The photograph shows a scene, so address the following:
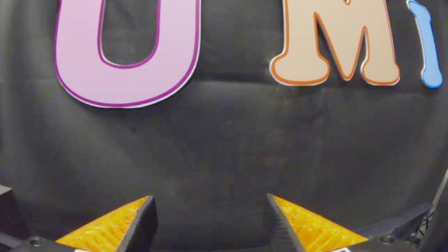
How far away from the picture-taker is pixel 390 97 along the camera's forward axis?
1.099 feet

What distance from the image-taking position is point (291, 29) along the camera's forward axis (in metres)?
0.297

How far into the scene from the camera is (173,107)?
0.962 feet

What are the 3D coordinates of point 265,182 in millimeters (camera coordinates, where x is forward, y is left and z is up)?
(319, -59, -94)

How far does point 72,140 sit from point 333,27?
1.458 ft

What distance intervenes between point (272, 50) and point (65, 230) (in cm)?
48.1

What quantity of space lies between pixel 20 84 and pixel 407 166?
752mm

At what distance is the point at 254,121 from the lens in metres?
0.308

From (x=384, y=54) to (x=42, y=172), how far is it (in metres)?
0.630

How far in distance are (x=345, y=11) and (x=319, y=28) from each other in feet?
0.230

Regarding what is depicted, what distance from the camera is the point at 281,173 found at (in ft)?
1.052

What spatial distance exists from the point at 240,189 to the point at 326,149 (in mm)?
146

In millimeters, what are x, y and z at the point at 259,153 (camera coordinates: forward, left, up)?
(313, -49, -44)

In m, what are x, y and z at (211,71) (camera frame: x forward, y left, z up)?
(0.294, 0.017, 0.082)

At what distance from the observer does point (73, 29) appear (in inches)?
10.34

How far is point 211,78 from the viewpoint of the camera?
295mm

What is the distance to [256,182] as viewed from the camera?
31.8 centimetres

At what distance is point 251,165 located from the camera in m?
0.314
